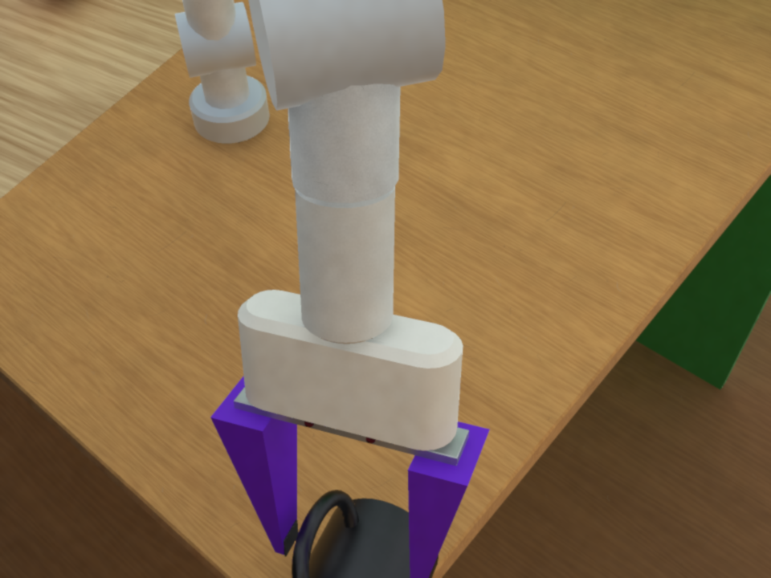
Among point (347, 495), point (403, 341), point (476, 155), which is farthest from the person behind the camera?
point (476, 155)

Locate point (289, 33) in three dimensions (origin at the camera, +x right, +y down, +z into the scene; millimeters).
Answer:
(-34, -91, 314)

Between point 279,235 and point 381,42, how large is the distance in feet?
1.687

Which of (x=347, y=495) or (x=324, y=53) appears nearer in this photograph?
(x=324, y=53)

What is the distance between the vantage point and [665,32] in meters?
1.014

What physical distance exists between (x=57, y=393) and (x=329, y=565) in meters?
0.316

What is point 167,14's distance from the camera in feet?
3.477

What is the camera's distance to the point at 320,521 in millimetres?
515

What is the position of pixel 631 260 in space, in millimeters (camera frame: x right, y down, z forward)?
(223, -26, 798)

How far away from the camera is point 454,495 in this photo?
1.419 ft

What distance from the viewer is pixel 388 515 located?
557 mm

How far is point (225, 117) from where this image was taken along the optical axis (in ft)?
2.898

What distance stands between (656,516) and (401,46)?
1.403 m

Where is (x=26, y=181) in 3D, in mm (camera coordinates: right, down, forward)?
(-360, -107, 881)

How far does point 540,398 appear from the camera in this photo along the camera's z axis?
0.708 meters

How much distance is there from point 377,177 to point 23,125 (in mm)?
700

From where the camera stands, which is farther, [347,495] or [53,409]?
[53,409]

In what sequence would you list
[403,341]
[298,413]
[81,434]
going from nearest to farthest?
[403,341], [298,413], [81,434]

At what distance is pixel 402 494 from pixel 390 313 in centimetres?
28.3

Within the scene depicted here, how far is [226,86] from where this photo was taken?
2.854 feet

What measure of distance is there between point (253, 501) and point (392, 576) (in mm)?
98

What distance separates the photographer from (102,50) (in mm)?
1016

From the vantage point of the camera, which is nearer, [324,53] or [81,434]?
[324,53]
